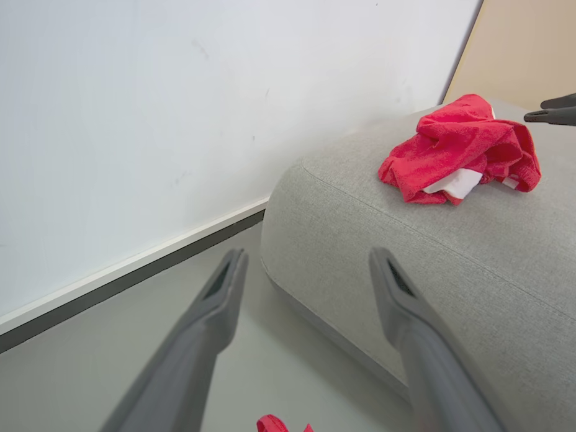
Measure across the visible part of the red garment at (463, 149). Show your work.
True size ≈ 19.2 cm
Edges: (382, 164), (531, 137)
Size in pixels = sqrt((531 - 382)^2 + (164 - 137)^2) = 151 px
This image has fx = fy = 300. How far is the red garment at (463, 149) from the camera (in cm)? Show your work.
Distance = focal length * true size / size in pixels = 300 * 19.2 / 151 = 38.1 cm
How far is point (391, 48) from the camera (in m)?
0.927
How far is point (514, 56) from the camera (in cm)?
108.0
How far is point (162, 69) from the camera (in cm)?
46.2
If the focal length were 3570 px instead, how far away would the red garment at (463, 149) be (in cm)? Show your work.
Distance = focal length * true size / size in pixels = 3570 * 19.2 / 151 = 453.9 cm
